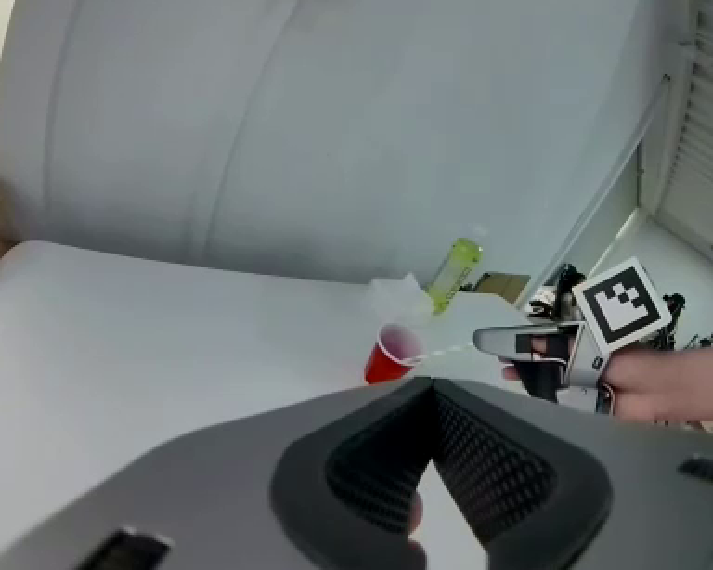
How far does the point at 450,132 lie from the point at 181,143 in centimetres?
53.7

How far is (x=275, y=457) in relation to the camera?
0.066 metres

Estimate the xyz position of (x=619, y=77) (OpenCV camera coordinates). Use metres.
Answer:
(1.083, -0.902, 0.661)

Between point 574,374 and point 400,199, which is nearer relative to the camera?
point 574,374

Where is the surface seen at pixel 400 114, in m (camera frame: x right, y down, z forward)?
(0.073, -0.335, 0.488)

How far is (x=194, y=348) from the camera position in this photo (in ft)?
1.080

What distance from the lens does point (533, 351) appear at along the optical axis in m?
0.230

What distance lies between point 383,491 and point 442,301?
0.522m

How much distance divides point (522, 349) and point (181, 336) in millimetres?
380

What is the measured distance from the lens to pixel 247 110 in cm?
38.5

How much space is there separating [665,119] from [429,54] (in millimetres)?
2716

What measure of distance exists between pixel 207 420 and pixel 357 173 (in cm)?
47.6

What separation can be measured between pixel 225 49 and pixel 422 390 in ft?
1.528

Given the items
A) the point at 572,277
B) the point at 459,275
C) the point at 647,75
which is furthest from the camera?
the point at 572,277

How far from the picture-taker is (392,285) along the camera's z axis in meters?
0.519

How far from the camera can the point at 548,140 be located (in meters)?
0.746

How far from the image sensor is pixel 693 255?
2.717 meters

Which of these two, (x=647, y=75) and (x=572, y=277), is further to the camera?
(x=572, y=277)

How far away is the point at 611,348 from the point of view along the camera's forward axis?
16.2cm

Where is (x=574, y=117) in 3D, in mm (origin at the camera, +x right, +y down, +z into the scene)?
(787, -627, 723)

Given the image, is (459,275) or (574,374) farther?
(459,275)

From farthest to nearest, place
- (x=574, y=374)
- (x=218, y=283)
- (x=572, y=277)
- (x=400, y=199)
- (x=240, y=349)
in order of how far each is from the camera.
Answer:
(x=572, y=277), (x=400, y=199), (x=218, y=283), (x=240, y=349), (x=574, y=374)

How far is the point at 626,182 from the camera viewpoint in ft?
7.201
